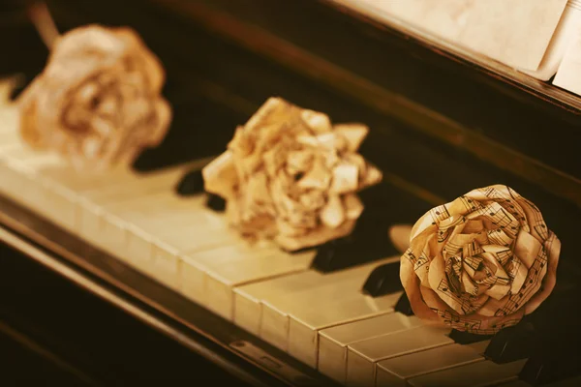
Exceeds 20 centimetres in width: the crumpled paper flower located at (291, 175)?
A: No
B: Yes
A
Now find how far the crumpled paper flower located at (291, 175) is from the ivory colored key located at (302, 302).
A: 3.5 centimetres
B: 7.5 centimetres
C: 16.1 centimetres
B
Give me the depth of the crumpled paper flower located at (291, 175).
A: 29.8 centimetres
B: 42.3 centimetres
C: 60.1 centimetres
C
